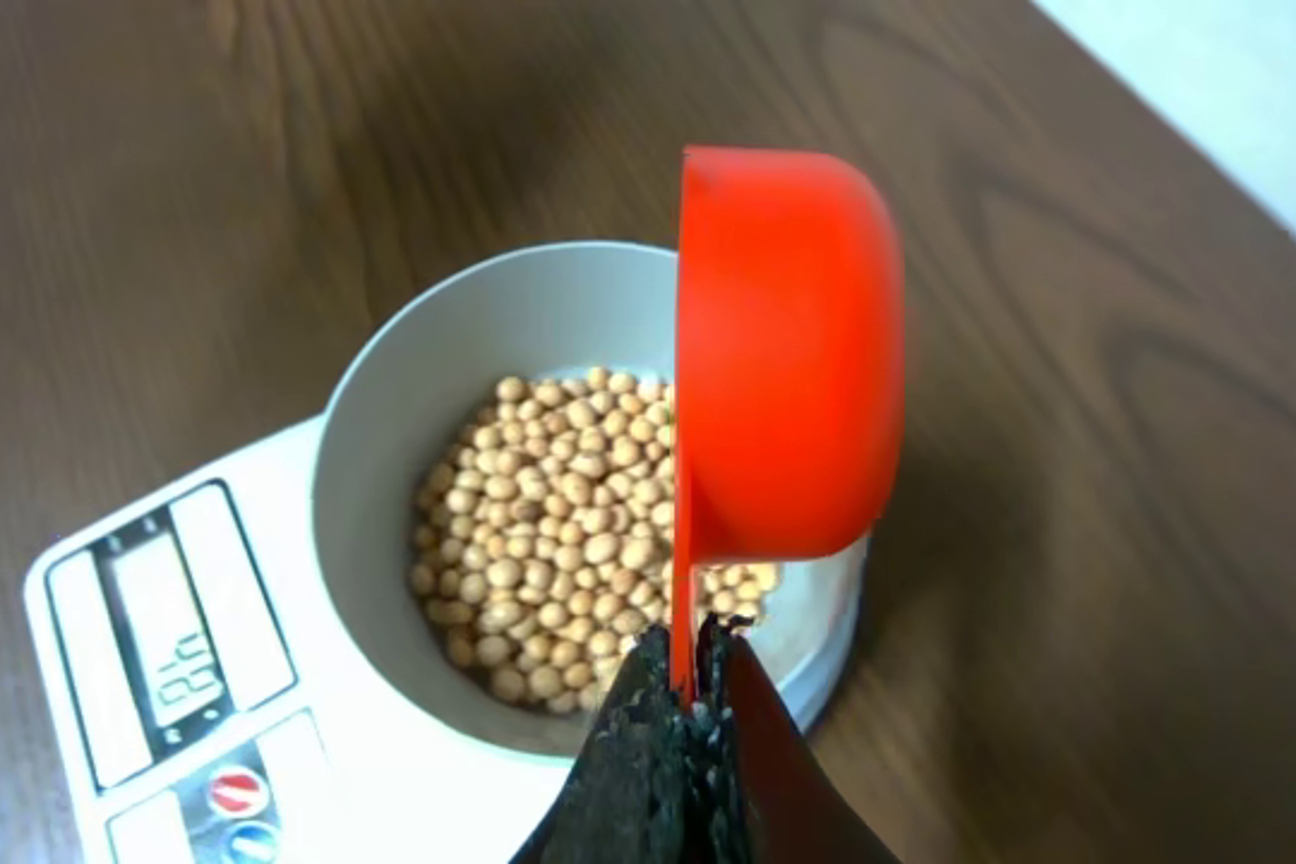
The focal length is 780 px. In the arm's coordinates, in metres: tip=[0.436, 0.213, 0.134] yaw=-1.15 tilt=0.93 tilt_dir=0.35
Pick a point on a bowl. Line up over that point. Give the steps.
Bowl: pixel (387, 394)
Spot straight below the gripper: (619, 791)
Gap right in the picture ≈ -0.061 m
Gap up in the picture ≈ 0.080 m
Picture right, in the arm's axes = (cos(yaw), sin(yaw)) = (cos(-1.15), sin(-1.15)) = (0.408, -0.913)
Picture up, in the arm's axes = (-sin(yaw), cos(yaw)) = (0.913, 0.408)
Move = gap right × picture right + gap up × picture up = -0.061 × (0.408, -0.913) + 0.080 × (0.913, 0.408) = (0.048, 0.088) m
Goal = tip + move = (0.436, 0.213) + (0.048, 0.088) = (0.484, 0.301) m
Distance to move = √(0.048² + 0.088²) = 0.100 m
Lined up before moving (within 0.02 m)? 0.100 ≥ 0.02, so no
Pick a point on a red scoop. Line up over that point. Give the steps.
Red scoop: pixel (783, 361)
Spot straight below the gripper: (619, 791)
Gap right in the picture ≈ 0.013 m
Gap up in the picture ≈ 0.038 m
Picture right, in the arm's axes = (cos(yaw), sin(yaw)) = (cos(-1.15), sin(-1.15)) = (0.408, -0.913)
Picture up, in the arm's axes = (-sin(yaw), cos(yaw)) = (0.913, 0.408)
Move = gap right × picture right + gap up × picture up = 0.013 × (0.408, -0.913) + 0.038 × (0.913, 0.408) = (0.040, 0.004) m
Goal = tip + move = (0.436, 0.213) + (0.040, 0.004) = (0.476, 0.217) m
Distance to move = √(0.040² + 0.004²) = 0.040 m
Lined up before moving (within 0.02 m)? 0.040 ≥ 0.02, so no
